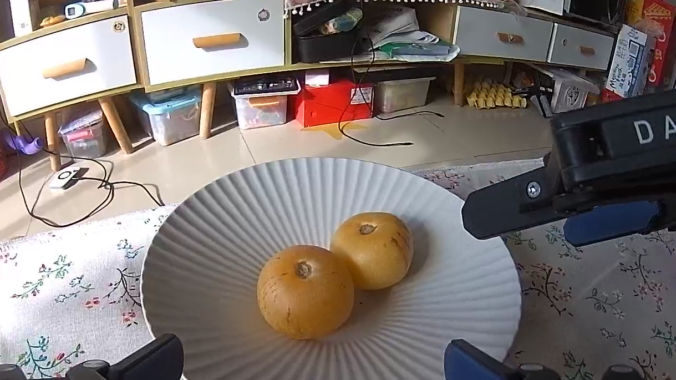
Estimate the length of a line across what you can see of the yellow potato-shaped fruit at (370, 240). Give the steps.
Real size ≈ 4.5 cm
Edges: (354, 216), (398, 281)
Apparent size = √((398 − 354)² + (281 − 216)²) = 78 px
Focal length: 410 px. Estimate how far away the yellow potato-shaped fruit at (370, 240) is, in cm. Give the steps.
Distance from the camera = focal length × real size / apparent size = 410 × 4.5 / 78 = 23.7 cm
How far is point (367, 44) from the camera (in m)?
1.034
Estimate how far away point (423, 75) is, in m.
1.164
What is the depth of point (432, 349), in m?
0.192
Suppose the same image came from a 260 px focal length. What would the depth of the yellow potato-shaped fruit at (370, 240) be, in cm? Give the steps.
Distance from the camera = focal length × real size / apparent size = 260 × 4.5 / 78 = 15.0 cm
